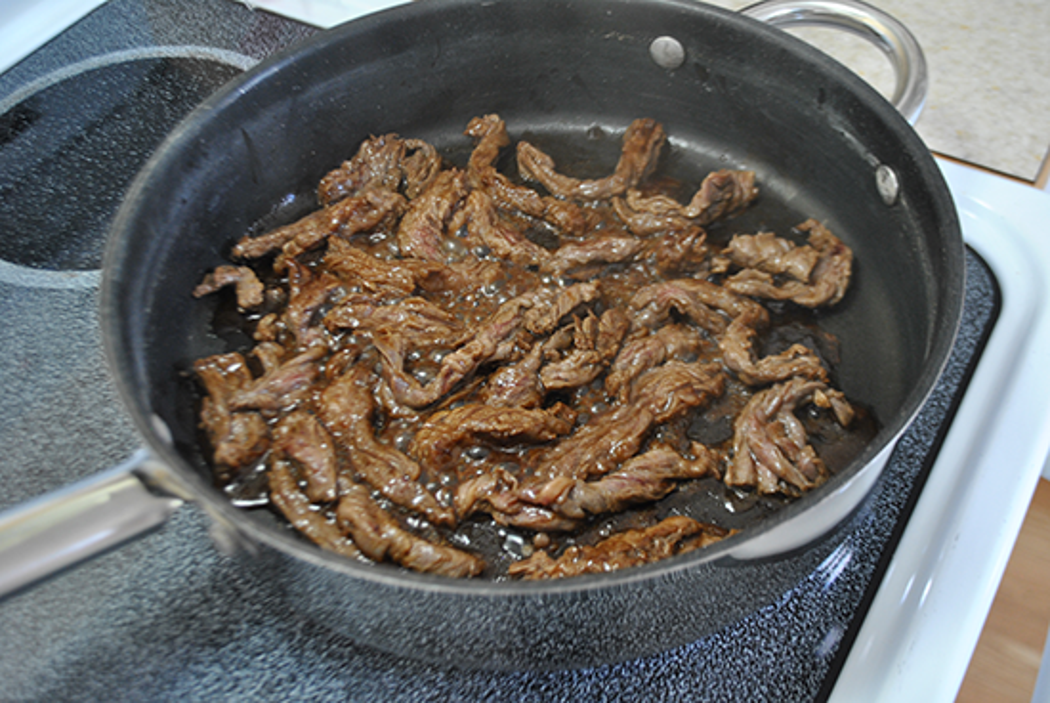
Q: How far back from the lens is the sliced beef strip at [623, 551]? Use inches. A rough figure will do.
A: about 11 inches
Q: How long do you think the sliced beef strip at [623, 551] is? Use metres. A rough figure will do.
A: about 0.07 metres
